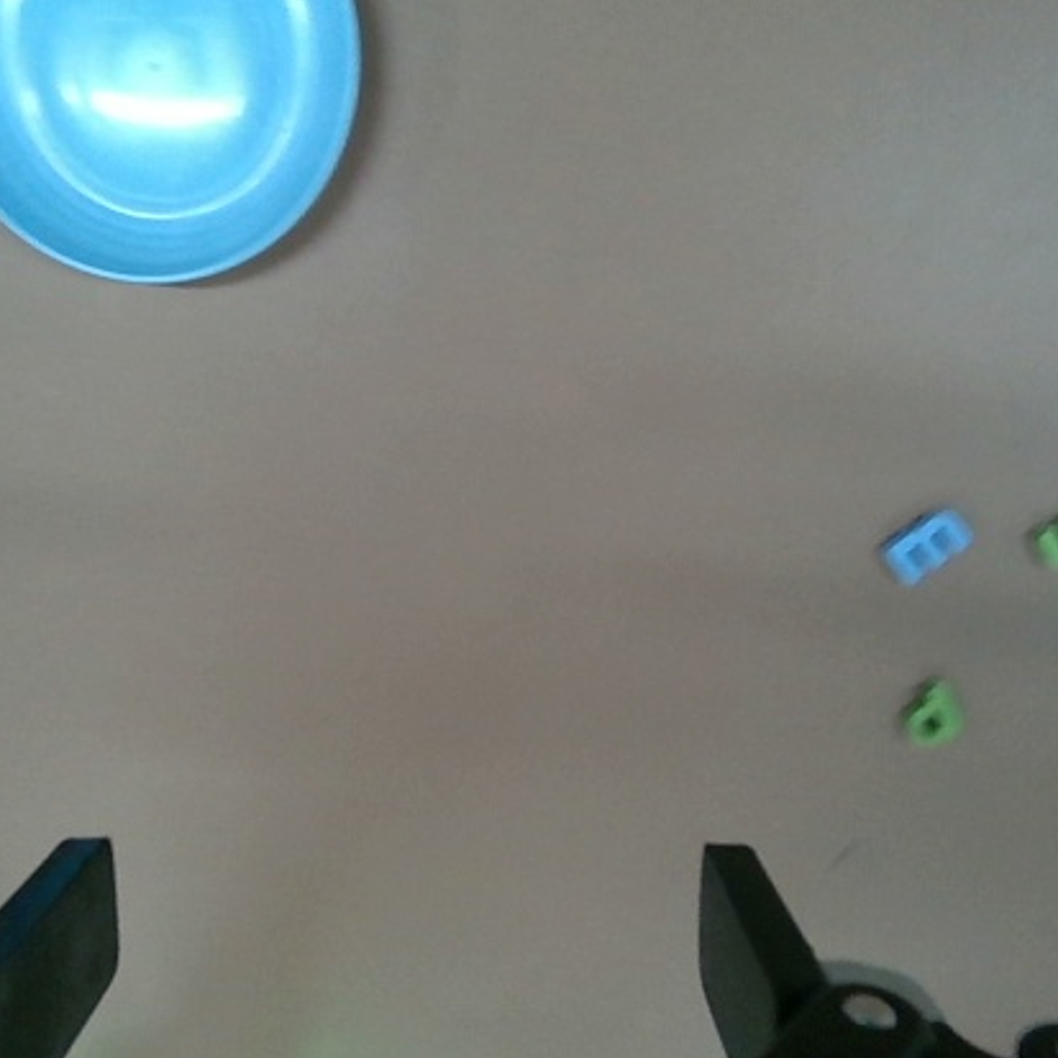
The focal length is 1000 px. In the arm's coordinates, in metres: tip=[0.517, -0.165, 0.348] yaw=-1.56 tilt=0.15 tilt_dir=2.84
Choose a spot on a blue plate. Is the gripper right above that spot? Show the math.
Blue plate: pixel (139, 62)
Where the gripper would land: (481, 486)
Offset right in the image ~ -0.157 m
Offset up in the image ~ 0.205 m
Image right, in the arm's axes = (cos(yaw), sin(yaw)) = (cos(-1.56), sin(-1.56)) = (0.011, -1.000)
Image up, in the arm's axes = (-sin(yaw), cos(yaw)) = (1.000, 0.011)
Move = offset right * image right + offset up * image up = -0.157 * (0.011, -1.000) + 0.205 * (1.000, 0.011) = (0.203, 0.159) m
Goal = tip + move = (0.517, -0.165) + (0.203, 0.159) = (0.720, -0.006) m
Distance to move = sqrt(0.203**2 + 0.159**2) = 0.258 m
Lined up (within 0.02 m)? 0.258 >= 0.02, so no
